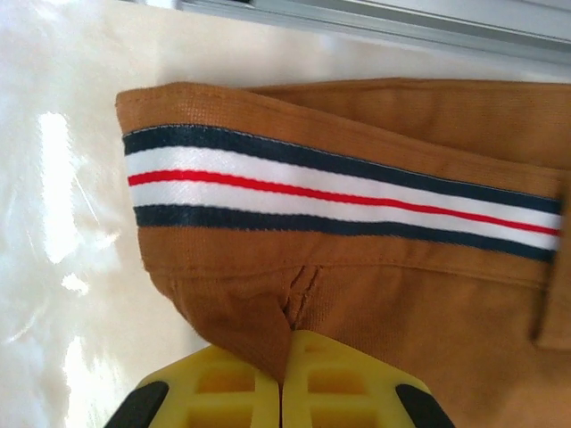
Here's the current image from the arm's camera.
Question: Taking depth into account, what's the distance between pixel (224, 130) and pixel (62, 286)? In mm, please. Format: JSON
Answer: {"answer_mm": 66}

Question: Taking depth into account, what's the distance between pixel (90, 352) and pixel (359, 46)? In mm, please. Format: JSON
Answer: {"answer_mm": 120}

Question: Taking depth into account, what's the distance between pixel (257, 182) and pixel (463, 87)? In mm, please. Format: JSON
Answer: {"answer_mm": 70}

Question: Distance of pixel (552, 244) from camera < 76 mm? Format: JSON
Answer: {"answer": false}

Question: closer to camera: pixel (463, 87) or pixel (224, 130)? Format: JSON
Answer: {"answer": "pixel (224, 130)"}

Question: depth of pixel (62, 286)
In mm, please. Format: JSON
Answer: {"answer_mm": 99}

